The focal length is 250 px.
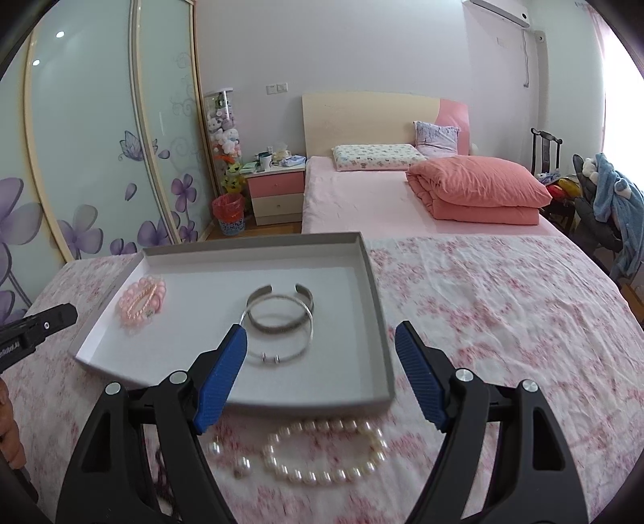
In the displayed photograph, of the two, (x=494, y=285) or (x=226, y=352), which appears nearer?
(x=226, y=352)

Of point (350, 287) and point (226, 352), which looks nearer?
point (226, 352)

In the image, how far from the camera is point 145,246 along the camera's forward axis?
3.862 ft

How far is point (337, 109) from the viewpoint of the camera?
1.730m

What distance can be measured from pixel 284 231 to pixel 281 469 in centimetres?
182.1

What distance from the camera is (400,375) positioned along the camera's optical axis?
0.584 ft

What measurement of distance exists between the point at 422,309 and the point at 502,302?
0.102m

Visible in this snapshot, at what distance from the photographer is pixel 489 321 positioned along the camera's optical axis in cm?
20.6

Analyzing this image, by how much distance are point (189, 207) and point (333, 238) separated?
5.726 feet

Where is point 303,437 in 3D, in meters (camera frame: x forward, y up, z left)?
(0.142, -0.123, 0.013)

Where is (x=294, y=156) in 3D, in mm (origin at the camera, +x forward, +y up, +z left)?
(1879, 848, 219)

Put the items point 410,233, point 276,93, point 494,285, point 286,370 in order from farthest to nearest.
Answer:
point 276,93 > point 410,233 > point 494,285 > point 286,370

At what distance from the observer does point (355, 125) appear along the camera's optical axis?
1.795 m

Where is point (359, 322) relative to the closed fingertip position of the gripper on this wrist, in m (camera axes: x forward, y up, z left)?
(0.097, -0.020, -0.034)

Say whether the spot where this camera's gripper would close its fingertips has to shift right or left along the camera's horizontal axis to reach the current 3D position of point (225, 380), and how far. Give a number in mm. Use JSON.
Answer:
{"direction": "left", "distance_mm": 38}

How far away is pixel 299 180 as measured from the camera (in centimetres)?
178.5

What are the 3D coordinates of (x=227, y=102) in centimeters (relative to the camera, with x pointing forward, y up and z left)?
(156.9, 126.0, 74.7)

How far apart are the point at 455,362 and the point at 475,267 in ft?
0.503

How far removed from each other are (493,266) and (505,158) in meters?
2.653

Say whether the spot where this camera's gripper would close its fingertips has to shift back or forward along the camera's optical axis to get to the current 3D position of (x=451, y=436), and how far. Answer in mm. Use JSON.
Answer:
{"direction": "back", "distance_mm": 83}

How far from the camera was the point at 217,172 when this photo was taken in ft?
6.435

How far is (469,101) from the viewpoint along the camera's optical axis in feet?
5.420

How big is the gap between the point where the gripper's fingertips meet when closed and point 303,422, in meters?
0.082

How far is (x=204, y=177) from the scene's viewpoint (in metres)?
1.893

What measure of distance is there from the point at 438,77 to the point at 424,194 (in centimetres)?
142.8

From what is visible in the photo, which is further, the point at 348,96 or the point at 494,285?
the point at 348,96

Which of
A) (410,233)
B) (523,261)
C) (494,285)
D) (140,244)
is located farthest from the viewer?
(140,244)
